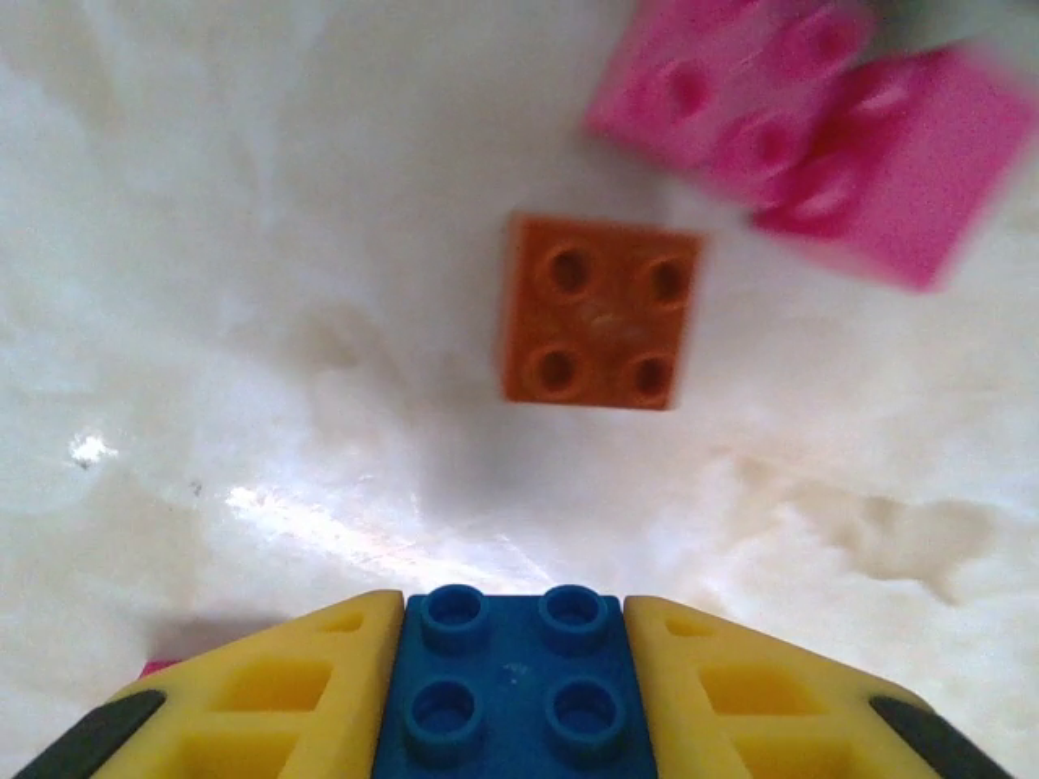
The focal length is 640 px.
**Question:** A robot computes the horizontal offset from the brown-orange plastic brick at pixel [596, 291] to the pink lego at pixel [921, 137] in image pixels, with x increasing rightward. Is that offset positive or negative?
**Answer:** positive

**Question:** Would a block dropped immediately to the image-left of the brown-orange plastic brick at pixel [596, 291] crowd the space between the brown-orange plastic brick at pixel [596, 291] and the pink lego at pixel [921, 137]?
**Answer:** no

